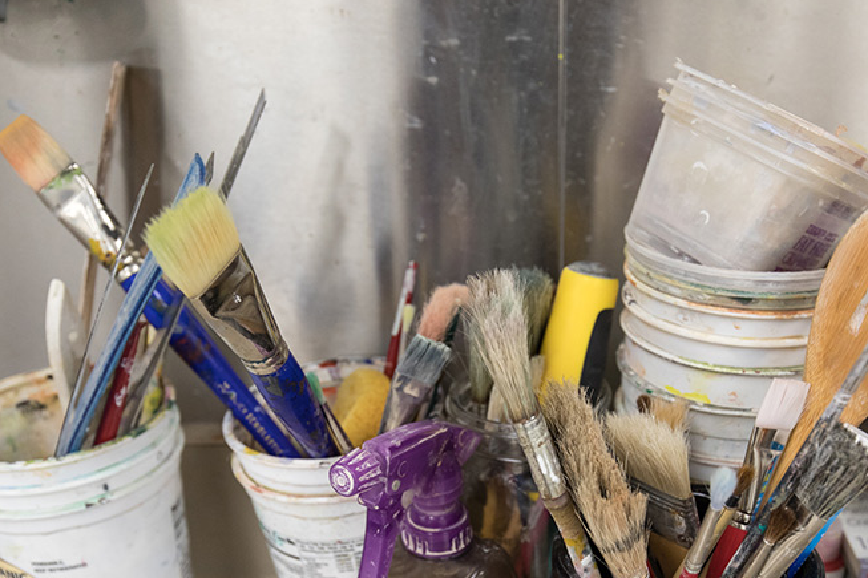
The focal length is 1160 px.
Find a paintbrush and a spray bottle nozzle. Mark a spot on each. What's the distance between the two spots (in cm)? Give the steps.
Paintbrush: pixel (105, 249), depth ≈ 56.9 cm
Spray bottle nozzle: pixel (407, 497), depth ≈ 52.8 cm
Offset in the image plane ≈ 19.2 cm
Depth offset = 56.9 - 52.8 = 4.1 cm
Distance = √(offset in the image plane² + depth offset²) = √(19.2² + 4.1²) = 19.6 cm
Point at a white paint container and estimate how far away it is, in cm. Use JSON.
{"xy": [76, 536], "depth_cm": 57.1}
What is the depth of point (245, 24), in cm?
60.3
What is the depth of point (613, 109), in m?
0.62
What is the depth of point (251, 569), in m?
0.70
